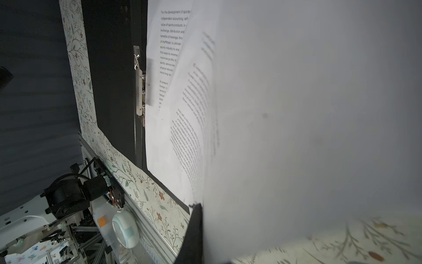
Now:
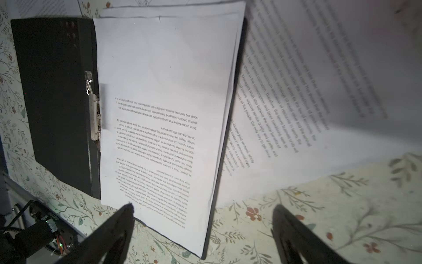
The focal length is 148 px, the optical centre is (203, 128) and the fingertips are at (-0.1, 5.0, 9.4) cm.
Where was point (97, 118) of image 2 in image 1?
[142, 94]
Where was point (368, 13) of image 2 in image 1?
out of view
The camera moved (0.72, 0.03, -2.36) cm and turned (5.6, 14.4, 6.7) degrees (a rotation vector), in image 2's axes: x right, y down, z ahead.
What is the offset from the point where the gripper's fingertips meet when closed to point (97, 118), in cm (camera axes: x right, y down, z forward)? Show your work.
Match in image 1: (142, 94)
Lens distortion: small
Corrected for the turn = (142, 94) rotated by (-5.6, -14.4, -6.7) degrees = (90, 116)
Shift in x = 90 - 97 = -7 px, too small to triangulate
Estimated depth ≈ 24.3 cm
Right of the camera = (x - centre x) × depth / focal length = (97 - 203) × 24.3 / 148 = -17.4 cm
Down from the camera = (y - centre y) × depth / focal length = (118 - 128) × 24.3 / 148 = -1.6 cm
From the fingertips = (right, down, depth) - fingertips = (-17.4, -1.6, 24.3) - (-0.1, 5.0, 9.4) = (-17.3, -6.6, 14.9) cm
Between the fingers? no
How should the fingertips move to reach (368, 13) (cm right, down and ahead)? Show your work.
Match in image 1: out of view, so can't triangulate
Estimated depth ≈ 11.5 cm
Right of the camera ≈ 12.8 cm
Down from the camera ≈ -8.4 cm
From the fingertips = (right, down, depth) - fingertips = (12.8, -8.4, 11.5) - (-0.1, 5.0, 9.4) = (12.9, -13.4, 2.1) cm
Between the fingers? no
